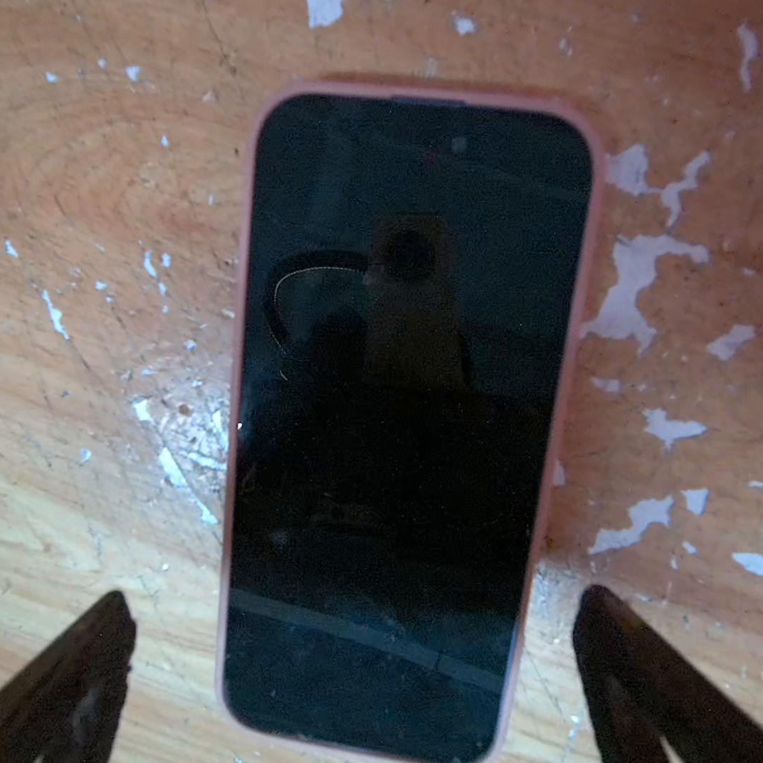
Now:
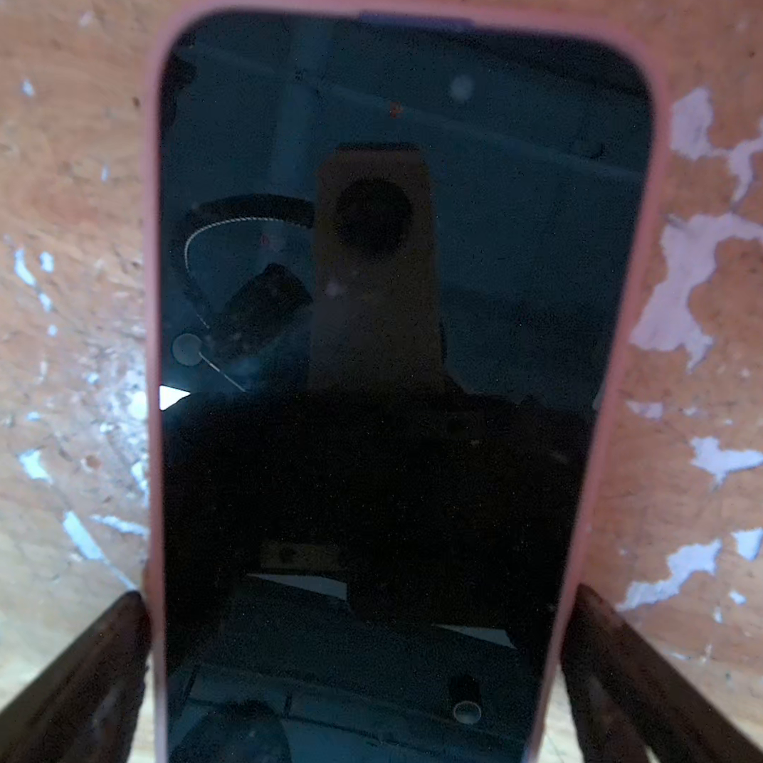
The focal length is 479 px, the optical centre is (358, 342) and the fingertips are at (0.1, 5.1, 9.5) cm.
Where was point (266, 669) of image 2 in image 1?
[309, 587]
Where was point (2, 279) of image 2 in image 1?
[134, 271]
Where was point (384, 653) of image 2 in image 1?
[397, 571]
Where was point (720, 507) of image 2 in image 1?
[670, 468]
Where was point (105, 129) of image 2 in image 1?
[214, 169]
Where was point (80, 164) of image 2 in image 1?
[195, 192]
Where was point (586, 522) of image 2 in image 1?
[553, 483]
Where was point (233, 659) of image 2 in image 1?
[284, 585]
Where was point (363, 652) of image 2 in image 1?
[381, 569]
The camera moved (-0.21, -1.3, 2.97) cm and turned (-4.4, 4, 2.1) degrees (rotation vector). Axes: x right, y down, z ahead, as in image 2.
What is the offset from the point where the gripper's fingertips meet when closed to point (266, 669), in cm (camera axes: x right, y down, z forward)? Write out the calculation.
Match in image 1: (309, 587)
Lens distortion: small
With the camera's turn undone = (309, 587) rotated by (4.4, -4, -2.1) degrees = (285, 546)
Disparity in y = 546 - 669 = -123 px
Pixels from centre = 546 - 342 = 204 px
Depth = (focal length * move down - pixels from centre * move ahead) / disparity = (479 * (-1.3) - 204 * 2.97) / (-123) = (-622.7 - 605.88) / (-123) = -1228.58 / (-123) = 10.0 cm
Right of the camera ≈ -1.9 cm
Down from the camera ≈ 6.4 cm
Offset = (right, down, depth) - fingertips = (-1.9, 6.4, 10.0) - (0.1, 5.1, 9.5) = (-2.0, 1.3, 0.5) cm
Between the fingers? maybe
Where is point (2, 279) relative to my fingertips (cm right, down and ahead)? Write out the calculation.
Match in image 1: (134, 271)
Lens distortion: small
With the camera's turn undone = (134, 271) rotated by (4.4, -4, -2.1) degrees = (85, 239)
Disparity in x = 85 - 2 = 83 px
Pixels from centre = 85 - 358 = -273 px
Depth = (focal length * move right - pixels from centre * move ahead) / disparity = (479 * (-0.21) - (-273) * 2.97) / 83 = (-100.59 - (-810.81)) / 83 = 710.22 / 83 = 8.6 cm
Right of the camera = (x - centre x) * depth / focal length = (2 - 358) * 8.6 / 479 = -6.4 cm
Down from the camera = (y - centre y) * depth / focal length = (279 - 342) * 8.6 / 479 = -1.1 cm
Offset = (right, down, depth) - fingertips = (-6.4, -1.1, 8.6) - (0.1, 5.1, 9.5) = (-6.5, -6.2, -0.9) cm
Between the fingers? no
